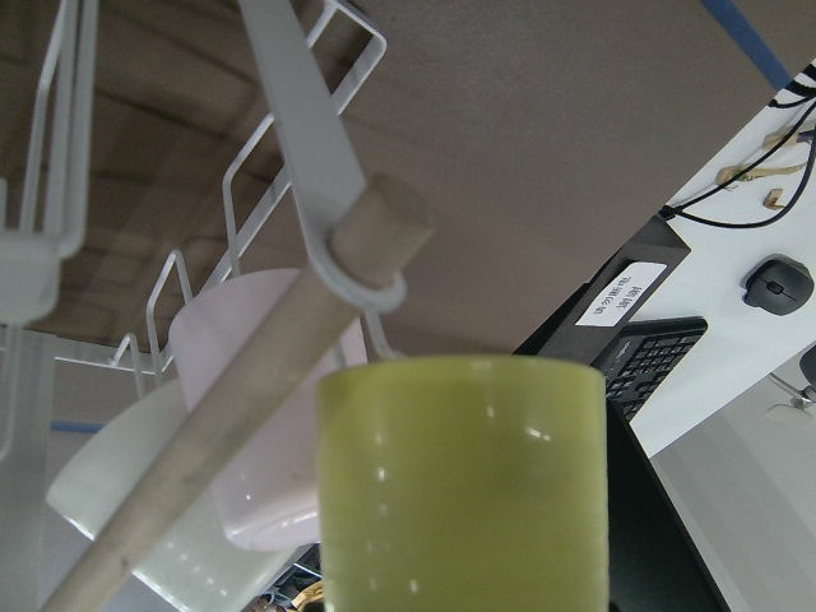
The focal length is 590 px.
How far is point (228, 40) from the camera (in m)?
0.229
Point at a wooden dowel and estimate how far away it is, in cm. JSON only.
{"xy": [386, 226], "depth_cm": 9.3}
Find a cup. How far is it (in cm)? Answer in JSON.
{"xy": [463, 464], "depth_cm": 11.1}
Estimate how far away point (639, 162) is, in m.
0.353
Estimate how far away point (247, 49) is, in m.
0.234
